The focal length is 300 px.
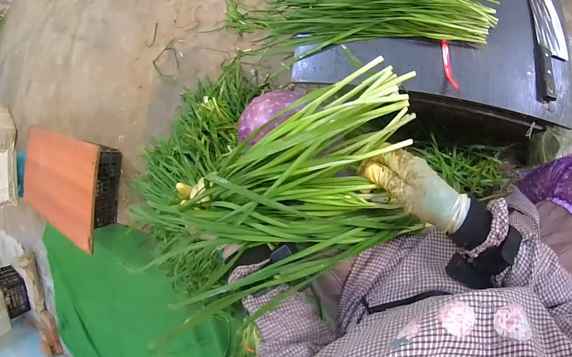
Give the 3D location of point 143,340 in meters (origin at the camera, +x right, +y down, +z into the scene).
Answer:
(-0.659, 0.688, 1.070)

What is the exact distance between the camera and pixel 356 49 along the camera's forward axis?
0.53 metres

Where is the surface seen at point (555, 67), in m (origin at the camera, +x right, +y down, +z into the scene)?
(0.533, -0.259, 0.389)

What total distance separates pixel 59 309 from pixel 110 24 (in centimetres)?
155.9

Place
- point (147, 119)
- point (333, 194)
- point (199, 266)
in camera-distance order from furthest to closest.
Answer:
point (147, 119) → point (199, 266) → point (333, 194)

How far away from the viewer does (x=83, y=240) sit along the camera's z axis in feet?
2.64

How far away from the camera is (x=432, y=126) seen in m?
0.68

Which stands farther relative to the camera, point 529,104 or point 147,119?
point 147,119

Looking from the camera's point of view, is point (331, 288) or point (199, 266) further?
point (199, 266)

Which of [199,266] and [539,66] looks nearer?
[539,66]

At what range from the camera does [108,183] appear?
105.0cm

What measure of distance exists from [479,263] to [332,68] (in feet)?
1.40

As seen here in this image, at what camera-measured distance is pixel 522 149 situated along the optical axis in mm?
631

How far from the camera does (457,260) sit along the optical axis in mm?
318

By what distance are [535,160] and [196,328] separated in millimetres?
1226

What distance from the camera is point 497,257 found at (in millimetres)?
270

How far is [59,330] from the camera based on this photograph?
1265 millimetres

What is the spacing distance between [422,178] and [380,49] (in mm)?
324

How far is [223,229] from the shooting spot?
380 mm

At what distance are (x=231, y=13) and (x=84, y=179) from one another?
730mm

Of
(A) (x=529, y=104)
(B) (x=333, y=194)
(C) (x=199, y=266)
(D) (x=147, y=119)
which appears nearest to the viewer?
(B) (x=333, y=194)

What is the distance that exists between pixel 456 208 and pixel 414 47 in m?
0.36

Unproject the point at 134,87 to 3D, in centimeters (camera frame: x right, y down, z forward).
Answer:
(-61.3, -38.0, 104.9)
